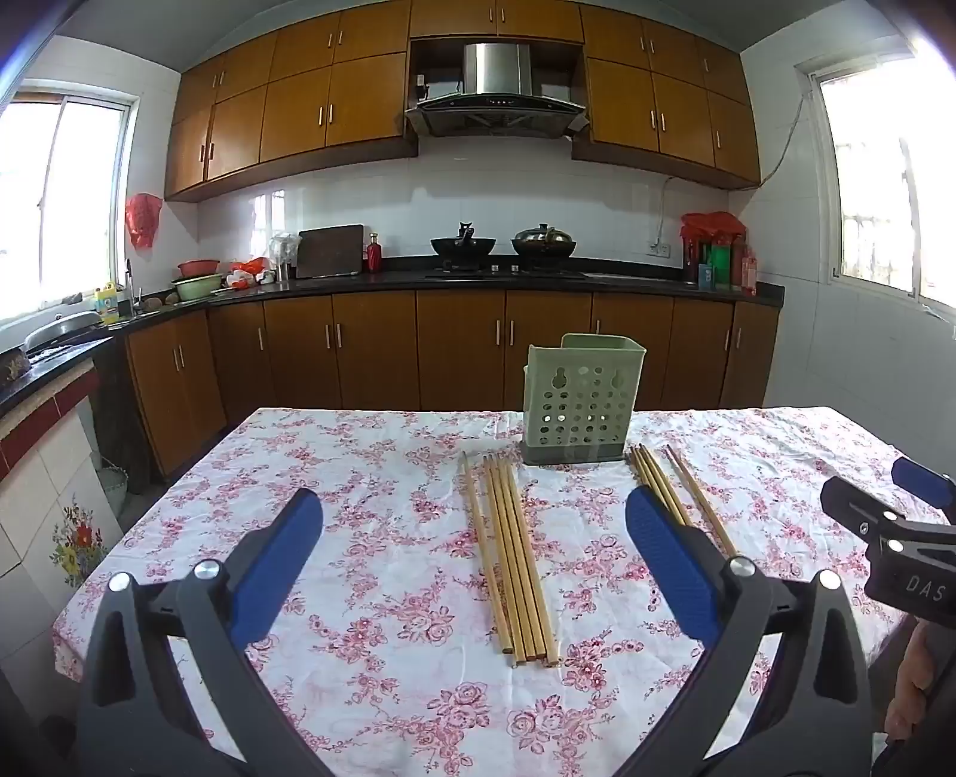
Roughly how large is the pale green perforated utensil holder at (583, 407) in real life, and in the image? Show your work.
True size ≈ 15.1 cm
Edge pixels: (581, 463), (586, 333)
Size in the image = sqrt((586 - 581)^2 + (463 - 333)^2) = 130 px
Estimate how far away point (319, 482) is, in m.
0.363
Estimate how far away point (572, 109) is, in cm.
125.4
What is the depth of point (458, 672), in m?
0.175
